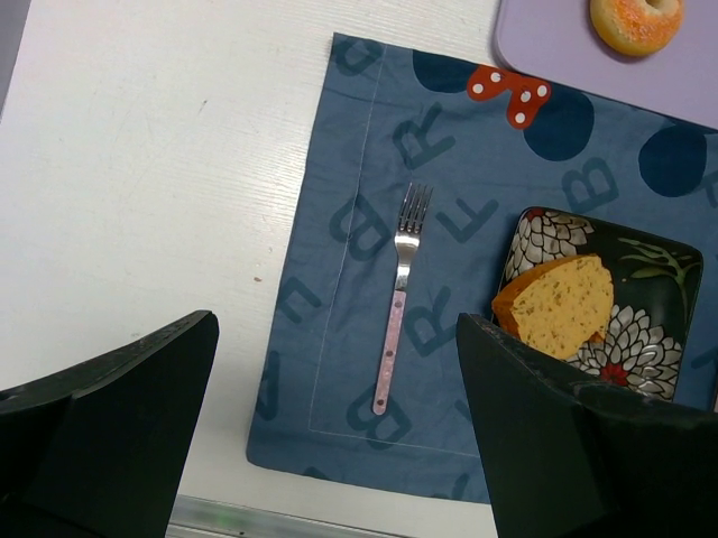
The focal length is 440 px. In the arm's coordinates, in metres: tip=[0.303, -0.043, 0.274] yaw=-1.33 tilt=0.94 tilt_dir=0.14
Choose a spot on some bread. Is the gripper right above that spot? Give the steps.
Bread: at (554, 307)
Going straight down, the gripper lands at: (308, 305)
Gap right in the image ≈ 0.215 m
Gap up in the image ≈ -0.001 m
Image right, in the arm's axes = (cos(yaw), sin(yaw)) = (cos(-1.33), sin(-1.33)) = (0.238, -0.971)
Image up, in the arm's axes = (-sin(yaw), cos(yaw)) = (0.971, 0.238)
Move = gap right × image right + gap up × image up = 0.215 × (0.238, -0.971) + (-0.001) × (0.971, 0.238) = (0.050, -0.209) m
Goal = tip + move = (0.303, -0.043) + (0.050, -0.209) = (0.353, -0.252) m
Length of the move = √(0.050² + (-0.209)²) = 0.215 m
Lined up (within 0.02 m)? 0.215 ≥ 0.02, so no
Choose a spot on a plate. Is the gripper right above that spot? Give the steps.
Plate: at (656, 271)
Going straight down, the gripper lands at: (308, 305)
Gap right in the image ≈ 0.334 m
Gap up in the image ≈ 0.032 m
Image right, in the arm's axes = (cos(yaw), sin(yaw)) = (cos(-1.33), sin(-1.33)) = (0.238, -0.971)
Image up, in the arm's axes = (-sin(yaw), cos(yaw)) = (0.971, 0.238)
Move = gap right × image right + gap up × image up = 0.334 × (0.238, -0.971) + 0.032 × (0.971, 0.238) = (0.111, -0.317) m
Goal = tip + move = (0.303, -0.043) + (0.111, -0.317) = (0.414, -0.360) m
Length of the move = √(0.111² + (-0.317)²) = 0.336 m
Lined up (within 0.02 m)? 0.336 ≥ 0.02, so no
